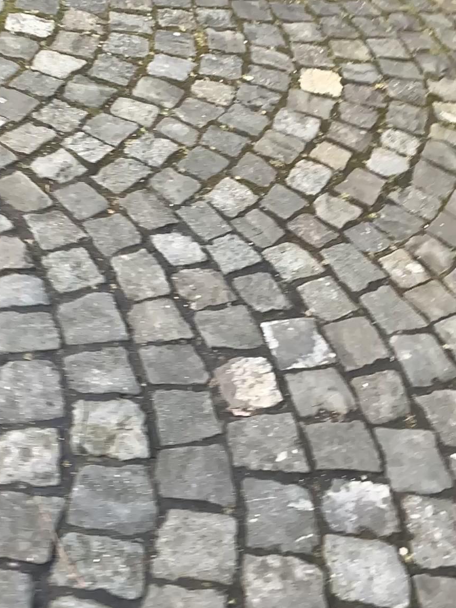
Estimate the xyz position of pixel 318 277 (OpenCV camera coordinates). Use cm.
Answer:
(16, -5, 145)

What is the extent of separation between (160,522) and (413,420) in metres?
0.43

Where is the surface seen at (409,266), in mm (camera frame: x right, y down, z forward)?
(328, -69, 1523)

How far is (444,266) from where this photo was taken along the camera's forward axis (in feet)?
5.06

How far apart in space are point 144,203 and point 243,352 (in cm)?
37

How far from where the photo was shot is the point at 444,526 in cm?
114

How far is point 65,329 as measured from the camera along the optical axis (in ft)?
4.11

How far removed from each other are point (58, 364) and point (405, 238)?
721 mm

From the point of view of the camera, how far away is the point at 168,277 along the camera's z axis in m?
1.37

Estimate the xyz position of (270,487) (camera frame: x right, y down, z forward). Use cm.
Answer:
(6, 25, 113)

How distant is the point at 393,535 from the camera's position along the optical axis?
112 cm

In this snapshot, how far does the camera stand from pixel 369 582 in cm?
105

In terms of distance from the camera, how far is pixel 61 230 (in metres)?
1.40

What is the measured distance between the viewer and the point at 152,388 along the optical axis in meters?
1.21

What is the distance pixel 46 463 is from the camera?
1.09m
